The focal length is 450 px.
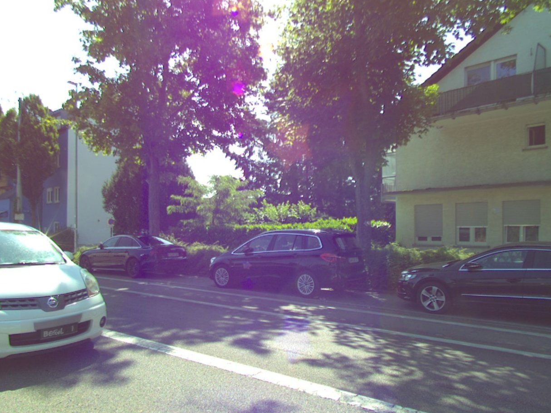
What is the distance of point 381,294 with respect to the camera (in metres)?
11.7

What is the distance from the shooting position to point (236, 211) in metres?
23.8

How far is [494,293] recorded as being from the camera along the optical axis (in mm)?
8411

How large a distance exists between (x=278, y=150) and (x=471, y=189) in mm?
19909

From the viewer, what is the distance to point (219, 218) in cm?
2254

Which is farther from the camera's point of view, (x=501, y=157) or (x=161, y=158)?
(x=161, y=158)

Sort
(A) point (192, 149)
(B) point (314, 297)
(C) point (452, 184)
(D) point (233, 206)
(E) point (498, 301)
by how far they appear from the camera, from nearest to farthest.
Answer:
(E) point (498, 301), (B) point (314, 297), (C) point (452, 184), (A) point (192, 149), (D) point (233, 206)

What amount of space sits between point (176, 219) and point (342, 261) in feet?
53.0

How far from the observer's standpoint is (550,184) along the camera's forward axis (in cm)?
1632

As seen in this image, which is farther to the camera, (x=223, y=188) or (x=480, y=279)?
(x=223, y=188)

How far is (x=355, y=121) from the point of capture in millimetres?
12596

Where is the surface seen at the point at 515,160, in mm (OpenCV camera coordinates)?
(8956, -1680, 17848)

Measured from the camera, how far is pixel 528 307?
8.14 m

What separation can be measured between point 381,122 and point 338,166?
81.1ft

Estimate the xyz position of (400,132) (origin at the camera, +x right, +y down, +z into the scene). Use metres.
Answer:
(3.26, -1.89, 12.31)

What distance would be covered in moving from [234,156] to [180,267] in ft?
71.6

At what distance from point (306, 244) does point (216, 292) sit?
2.81 m

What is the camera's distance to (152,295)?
34.6 feet

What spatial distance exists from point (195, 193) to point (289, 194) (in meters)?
19.5

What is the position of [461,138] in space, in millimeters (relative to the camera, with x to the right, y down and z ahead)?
(7560, -2702, 19294)

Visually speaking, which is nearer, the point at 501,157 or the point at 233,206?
the point at 501,157

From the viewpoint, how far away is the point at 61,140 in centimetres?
3429

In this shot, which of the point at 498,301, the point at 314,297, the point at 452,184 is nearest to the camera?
the point at 498,301
